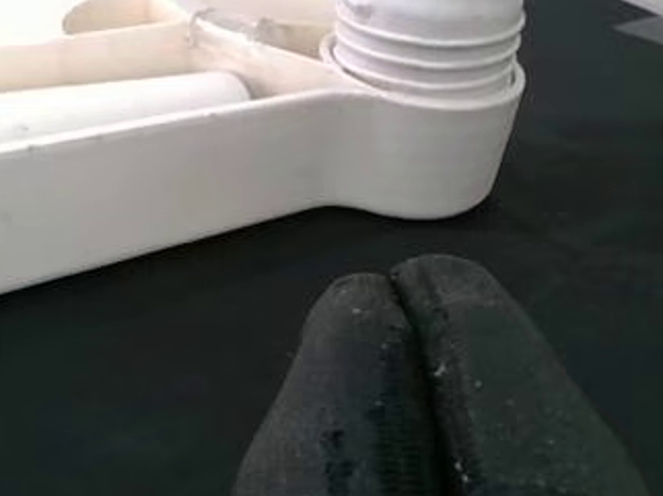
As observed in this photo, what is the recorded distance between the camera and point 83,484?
170mm

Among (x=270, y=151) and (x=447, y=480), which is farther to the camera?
(x=270, y=151)

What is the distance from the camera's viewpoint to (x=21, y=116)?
0.210 meters

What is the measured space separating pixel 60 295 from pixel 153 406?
4.3cm

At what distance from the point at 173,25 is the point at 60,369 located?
0.377 ft

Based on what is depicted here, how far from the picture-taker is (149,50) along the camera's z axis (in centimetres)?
25.1

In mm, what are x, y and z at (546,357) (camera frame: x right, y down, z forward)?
(19, 10, 74)

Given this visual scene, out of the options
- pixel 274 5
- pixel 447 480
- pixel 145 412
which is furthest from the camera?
pixel 274 5

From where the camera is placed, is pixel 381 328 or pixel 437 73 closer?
pixel 381 328

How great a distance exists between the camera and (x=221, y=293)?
0.217 m

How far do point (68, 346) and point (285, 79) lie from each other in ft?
0.312

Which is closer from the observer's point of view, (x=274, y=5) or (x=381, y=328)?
(x=381, y=328)

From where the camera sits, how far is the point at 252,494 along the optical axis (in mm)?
65

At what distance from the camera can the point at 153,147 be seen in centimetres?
20.0

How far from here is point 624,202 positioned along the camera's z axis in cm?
27.9

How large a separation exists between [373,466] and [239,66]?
0.199 metres

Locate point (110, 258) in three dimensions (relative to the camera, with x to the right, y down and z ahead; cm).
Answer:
(-5.6, 0.3, 21.4)

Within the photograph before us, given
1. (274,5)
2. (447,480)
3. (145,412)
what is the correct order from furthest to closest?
(274,5), (145,412), (447,480)

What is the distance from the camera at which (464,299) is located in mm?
79

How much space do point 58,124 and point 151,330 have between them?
0.189 ft

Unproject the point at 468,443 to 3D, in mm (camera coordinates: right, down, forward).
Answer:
(10, 15, 64)

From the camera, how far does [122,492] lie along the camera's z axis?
0.556ft

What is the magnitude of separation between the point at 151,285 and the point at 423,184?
0.081 m
